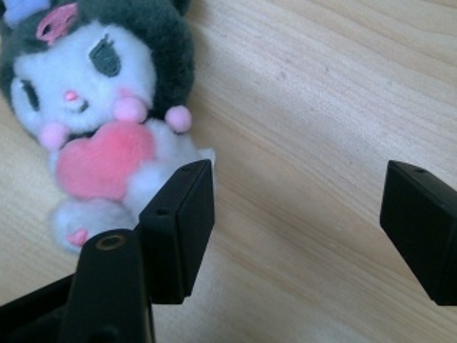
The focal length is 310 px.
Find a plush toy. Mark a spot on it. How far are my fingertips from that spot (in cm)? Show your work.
Where the fingertips would meet: at (296, 189), depth ≈ 11.2 cm
Plush toy: at (102, 107), depth ≈ 10.4 cm
Forward = object depth − fingertip depth = 10.4 − 11.2 = -0.8 cm
Right of the fingertips ≈ -6.6 cm
Down from the fingertips ≈ -2.8 cm
Straight-line distance = √(forward² + right² + down²) = √((-0.8)² + (-6.6)² + (-2.8)²) = 7.2 cm
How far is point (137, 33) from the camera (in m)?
0.103
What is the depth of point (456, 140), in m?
0.157
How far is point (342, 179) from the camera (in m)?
0.152
